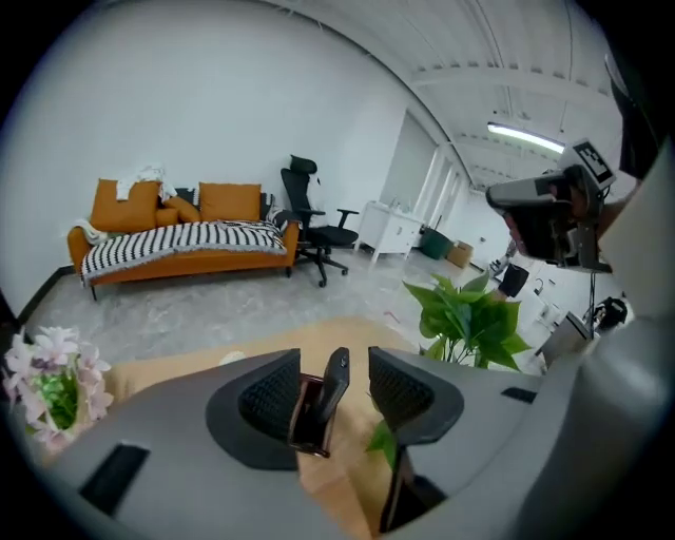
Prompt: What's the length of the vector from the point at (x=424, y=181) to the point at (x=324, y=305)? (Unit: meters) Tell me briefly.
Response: It comes to 3.28 m.

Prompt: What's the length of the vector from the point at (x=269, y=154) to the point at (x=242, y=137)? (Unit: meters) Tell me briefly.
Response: It comes to 0.29 m.

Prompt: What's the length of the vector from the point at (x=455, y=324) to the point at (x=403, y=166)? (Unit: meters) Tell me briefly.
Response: It comes to 2.97 m.

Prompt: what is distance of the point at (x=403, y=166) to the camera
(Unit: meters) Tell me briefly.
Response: The point at (x=403, y=166) sits about 2.26 m away.

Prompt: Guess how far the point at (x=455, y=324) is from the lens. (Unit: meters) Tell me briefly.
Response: Around 0.17 m.

